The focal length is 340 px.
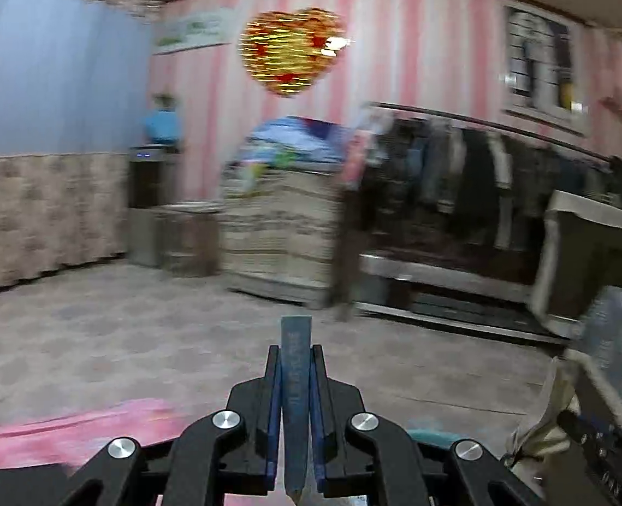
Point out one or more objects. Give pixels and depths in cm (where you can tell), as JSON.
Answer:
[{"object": "clothes rack", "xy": [486, 172], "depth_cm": 167.5}, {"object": "flat silvery-blue wrapper", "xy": [296, 418]}]

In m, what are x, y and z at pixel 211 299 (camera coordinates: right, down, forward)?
(-0.647, 0.299, 2.110)

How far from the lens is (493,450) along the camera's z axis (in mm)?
966

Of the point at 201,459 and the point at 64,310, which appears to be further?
the point at 64,310

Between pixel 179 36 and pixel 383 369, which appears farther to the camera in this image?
pixel 179 36

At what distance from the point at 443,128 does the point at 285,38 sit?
4.806 feet

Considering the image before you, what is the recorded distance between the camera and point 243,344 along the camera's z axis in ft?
5.253

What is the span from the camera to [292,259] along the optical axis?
210.1 cm

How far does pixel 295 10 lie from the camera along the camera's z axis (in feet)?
7.339

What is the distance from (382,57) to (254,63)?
1010mm

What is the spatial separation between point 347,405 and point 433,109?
8.122 ft

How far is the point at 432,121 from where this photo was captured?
187.1 centimetres

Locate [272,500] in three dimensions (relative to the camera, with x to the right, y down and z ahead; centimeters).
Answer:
(-9.7, 67.5, 74.0)

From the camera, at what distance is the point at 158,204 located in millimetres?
2550

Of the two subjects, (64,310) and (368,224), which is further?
(368,224)

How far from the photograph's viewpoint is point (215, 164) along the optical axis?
264.7cm

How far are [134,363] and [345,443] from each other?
1.496 metres

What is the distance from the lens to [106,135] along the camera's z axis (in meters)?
2.336
